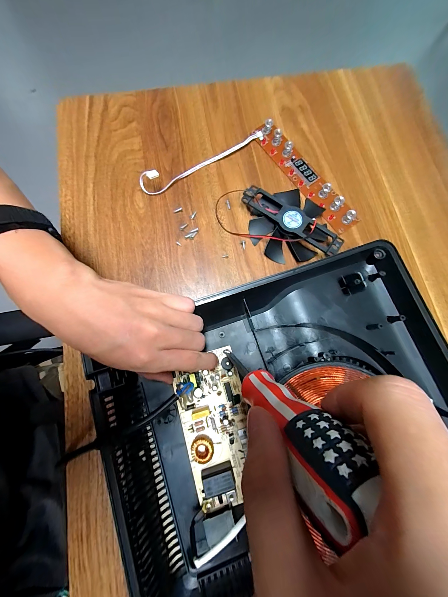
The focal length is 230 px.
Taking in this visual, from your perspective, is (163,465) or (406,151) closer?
(163,465)

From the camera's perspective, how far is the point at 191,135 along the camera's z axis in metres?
0.352

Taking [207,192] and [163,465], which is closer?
[163,465]

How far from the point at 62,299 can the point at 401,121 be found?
54.7 centimetres

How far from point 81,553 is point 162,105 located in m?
0.573

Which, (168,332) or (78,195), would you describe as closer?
(168,332)

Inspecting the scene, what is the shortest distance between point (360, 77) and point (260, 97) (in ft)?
0.568

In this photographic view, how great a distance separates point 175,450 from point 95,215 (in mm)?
308

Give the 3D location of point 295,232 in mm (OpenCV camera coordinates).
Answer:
(91, -84, 297)

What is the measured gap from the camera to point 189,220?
32.0 cm

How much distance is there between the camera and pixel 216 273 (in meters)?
0.304

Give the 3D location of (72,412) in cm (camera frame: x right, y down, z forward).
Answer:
(-16.9, 12.8, 26.2)

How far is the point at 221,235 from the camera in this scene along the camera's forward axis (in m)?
0.317

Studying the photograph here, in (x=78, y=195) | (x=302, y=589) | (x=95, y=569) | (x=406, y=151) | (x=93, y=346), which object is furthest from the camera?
(x=406, y=151)

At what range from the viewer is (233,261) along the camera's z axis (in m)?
0.309

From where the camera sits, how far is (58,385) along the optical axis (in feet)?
1.271

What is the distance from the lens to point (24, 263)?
0.597 feet

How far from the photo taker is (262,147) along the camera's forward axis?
34.9cm

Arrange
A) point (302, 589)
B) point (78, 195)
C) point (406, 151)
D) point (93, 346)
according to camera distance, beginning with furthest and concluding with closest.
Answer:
point (406, 151)
point (78, 195)
point (93, 346)
point (302, 589)

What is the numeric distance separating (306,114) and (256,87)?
97 mm

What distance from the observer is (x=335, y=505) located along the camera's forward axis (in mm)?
72

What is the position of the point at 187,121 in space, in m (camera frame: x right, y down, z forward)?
(-0.058, -0.274, 0.357)

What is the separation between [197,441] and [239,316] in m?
0.134
